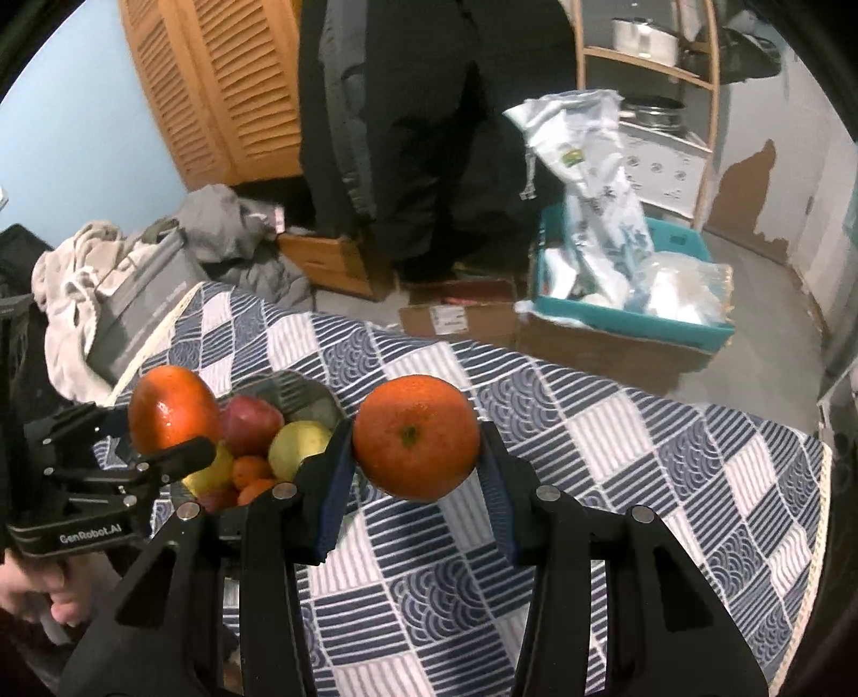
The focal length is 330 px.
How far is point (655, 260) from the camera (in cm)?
39.9
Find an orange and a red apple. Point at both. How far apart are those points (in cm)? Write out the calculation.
Orange: pixel (415, 434), depth: about 9.5 cm
Red apple: pixel (251, 422), depth: about 31.0 cm
Offset in the image plane: about 17.9 cm
Depth offset = 31.0 - 9.5 = 21.5 cm
Total distance = sqrt(offset in the image plane^2 + depth offset^2) = sqrt(17.9^2 + 21.5^2) = 28.0 cm
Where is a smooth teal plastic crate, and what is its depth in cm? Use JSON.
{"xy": [668, 238], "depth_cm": 49.4}
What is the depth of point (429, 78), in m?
0.36
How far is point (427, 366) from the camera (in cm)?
35.7
